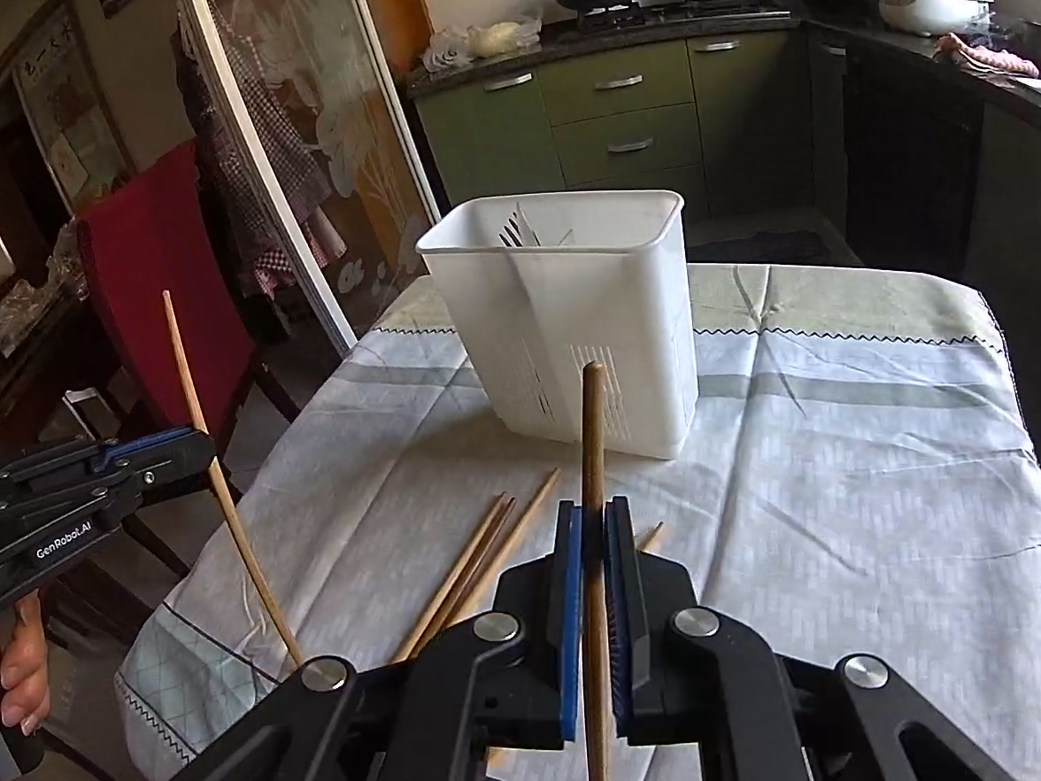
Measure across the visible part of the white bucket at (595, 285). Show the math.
Actual span ≈ 15.9 cm
Opposite edges: (547, 194), (567, 440)
Apparent span = √((567 − 547)² + (440 − 194)²) = 247 px
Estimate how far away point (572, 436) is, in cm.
36.9
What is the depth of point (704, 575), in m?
0.285
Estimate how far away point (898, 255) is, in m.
1.249
